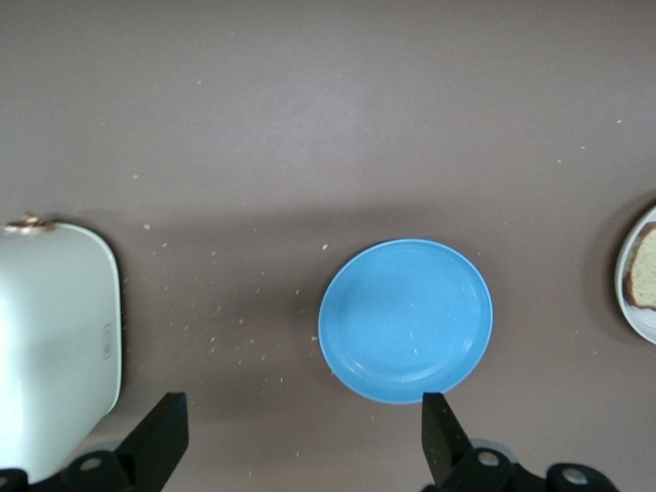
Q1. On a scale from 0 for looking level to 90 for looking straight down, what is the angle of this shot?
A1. approximately 78 degrees

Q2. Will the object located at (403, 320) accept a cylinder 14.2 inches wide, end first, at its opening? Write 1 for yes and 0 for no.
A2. 0

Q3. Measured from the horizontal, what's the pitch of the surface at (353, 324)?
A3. approximately 4 degrees

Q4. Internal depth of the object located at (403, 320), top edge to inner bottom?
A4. approximately 0.6 inches

